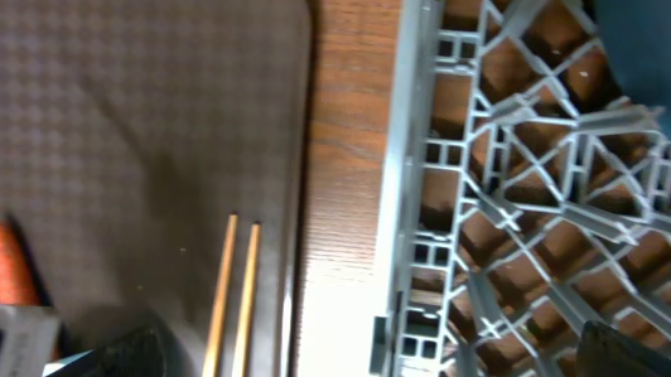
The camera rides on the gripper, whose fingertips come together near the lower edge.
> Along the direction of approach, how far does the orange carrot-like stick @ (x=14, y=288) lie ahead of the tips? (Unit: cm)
18.9
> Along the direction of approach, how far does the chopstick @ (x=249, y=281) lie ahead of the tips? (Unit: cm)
18.4
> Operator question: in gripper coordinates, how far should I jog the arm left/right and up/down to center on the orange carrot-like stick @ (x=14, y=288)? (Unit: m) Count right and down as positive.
-0.283, 0.118
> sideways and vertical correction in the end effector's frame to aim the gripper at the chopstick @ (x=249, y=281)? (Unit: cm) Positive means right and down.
-9.5, 10.7
